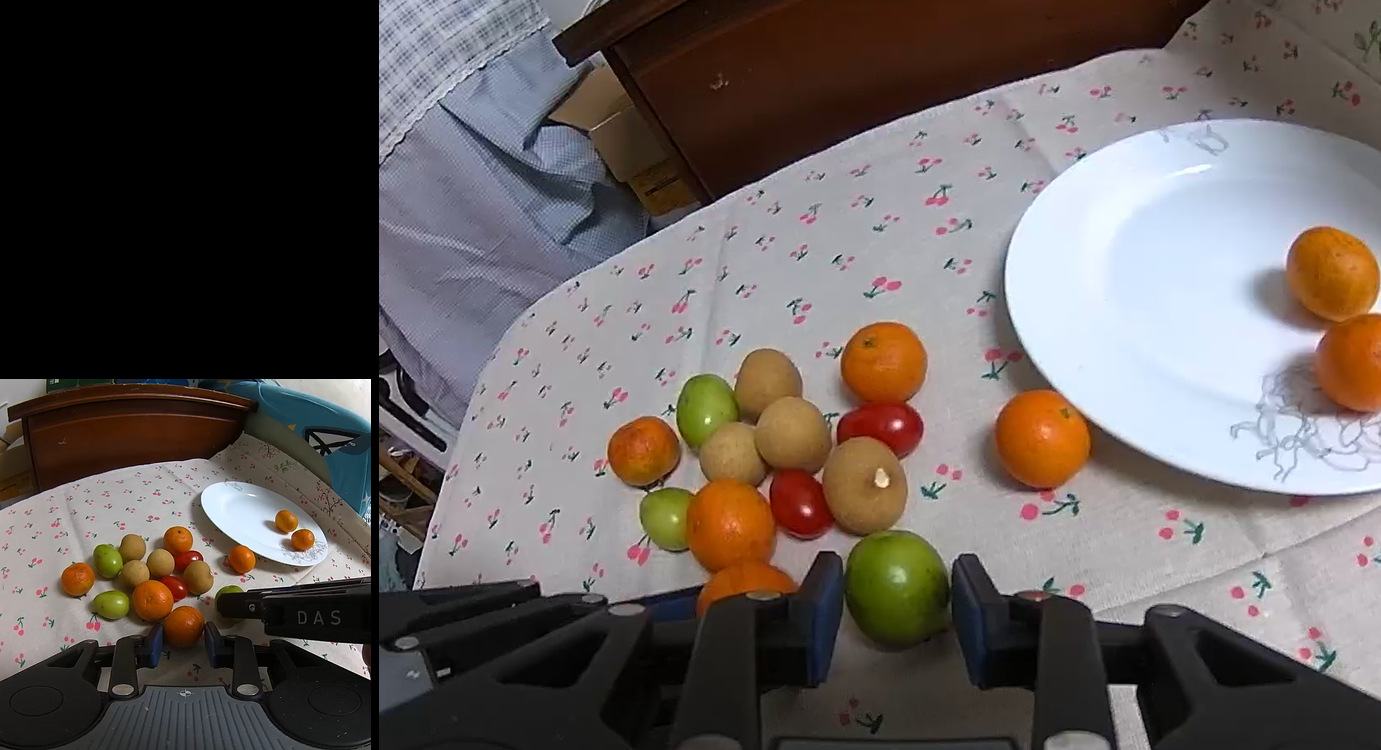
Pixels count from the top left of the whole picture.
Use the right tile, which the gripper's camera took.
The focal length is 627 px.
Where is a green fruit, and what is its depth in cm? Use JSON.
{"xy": [898, 586], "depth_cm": 14.2}
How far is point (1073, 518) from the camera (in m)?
0.181
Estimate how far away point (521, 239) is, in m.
0.548
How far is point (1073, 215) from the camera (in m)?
0.245
